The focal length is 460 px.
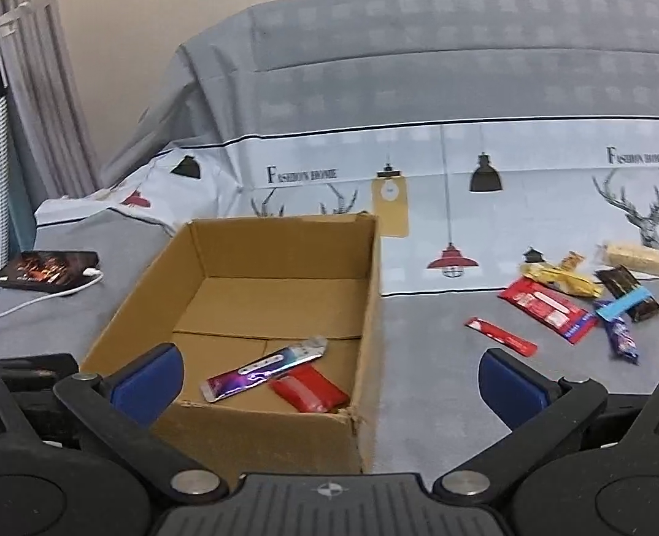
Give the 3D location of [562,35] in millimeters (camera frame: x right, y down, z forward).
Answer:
(416, -407, 662)

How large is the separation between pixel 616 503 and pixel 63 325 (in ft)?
1.679

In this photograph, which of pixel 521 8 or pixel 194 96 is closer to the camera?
pixel 521 8

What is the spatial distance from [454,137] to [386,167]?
0.130 metres

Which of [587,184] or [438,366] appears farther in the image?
[587,184]

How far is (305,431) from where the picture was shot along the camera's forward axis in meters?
0.352

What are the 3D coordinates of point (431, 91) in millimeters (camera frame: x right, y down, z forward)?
(175, -302, 733)

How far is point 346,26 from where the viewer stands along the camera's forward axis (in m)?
0.730

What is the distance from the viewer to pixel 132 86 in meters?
1.008

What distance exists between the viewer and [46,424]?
0.254 feet

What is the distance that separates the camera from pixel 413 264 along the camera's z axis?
0.727 metres

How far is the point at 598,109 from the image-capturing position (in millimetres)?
677

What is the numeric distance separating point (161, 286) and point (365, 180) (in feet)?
1.303

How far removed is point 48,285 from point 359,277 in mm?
424

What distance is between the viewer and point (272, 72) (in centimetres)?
77.2

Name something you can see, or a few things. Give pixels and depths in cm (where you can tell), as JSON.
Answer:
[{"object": "red packet", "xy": [308, 392], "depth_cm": 47.8}, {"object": "phone", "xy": [45, 269], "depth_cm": 49.7}, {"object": "open cardboard box", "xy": [367, 297]}, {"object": "thin red stick", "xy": [500, 337]}]

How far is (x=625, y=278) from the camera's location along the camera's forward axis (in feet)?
1.921

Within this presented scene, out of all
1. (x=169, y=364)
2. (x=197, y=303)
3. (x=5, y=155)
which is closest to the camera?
(x=169, y=364)
